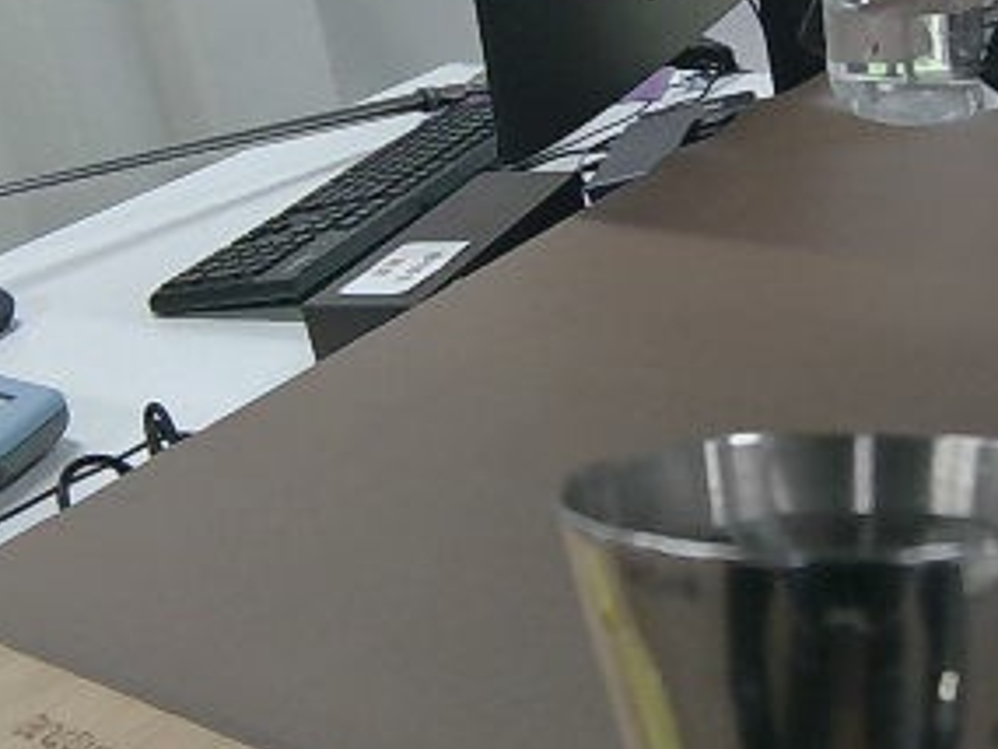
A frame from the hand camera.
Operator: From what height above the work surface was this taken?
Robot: The camera is at 29.9 cm.
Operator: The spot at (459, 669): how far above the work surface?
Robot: It's 0.0 cm up.
